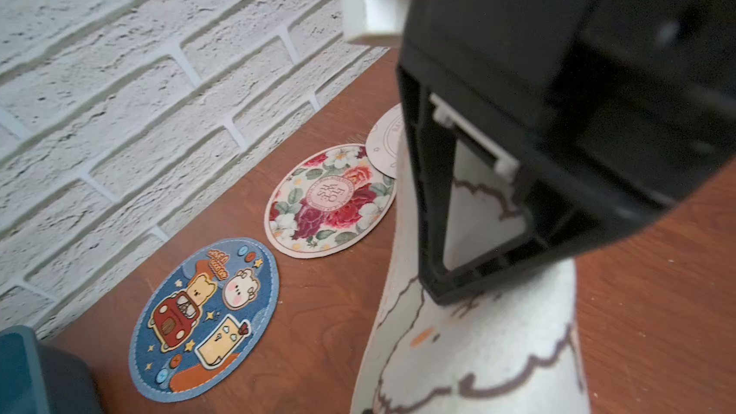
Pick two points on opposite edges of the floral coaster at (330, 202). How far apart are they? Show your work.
Actual size ≈ 15.4 cm
Edge pixels: (276, 248), (371, 165)
Size in the image = √((371 − 276)² + (248 − 165)²) = 126 px
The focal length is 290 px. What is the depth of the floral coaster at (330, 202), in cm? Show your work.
Depth = focal length × actual size / size in the image = 290 × 15.4 / 126 = 35.4 cm
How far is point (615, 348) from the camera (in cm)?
20.3
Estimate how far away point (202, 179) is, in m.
0.429
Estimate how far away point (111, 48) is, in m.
0.319
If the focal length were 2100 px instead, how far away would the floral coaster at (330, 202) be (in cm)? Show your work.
Depth = focal length × actual size / size in the image = 2100 × 15.4 / 126 = 256.7 cm
